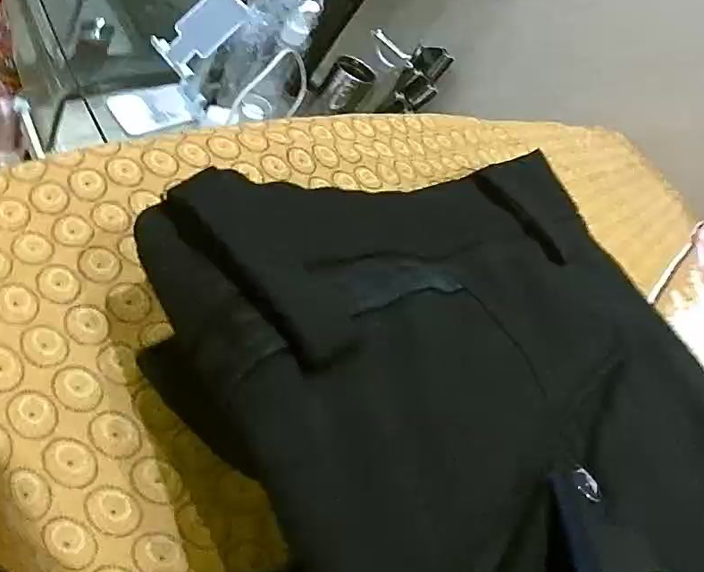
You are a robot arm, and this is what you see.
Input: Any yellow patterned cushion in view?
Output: Yes
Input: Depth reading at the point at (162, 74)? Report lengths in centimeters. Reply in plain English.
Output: Looking through the camera, the point at (162, 74) is about 58.4 cm away.
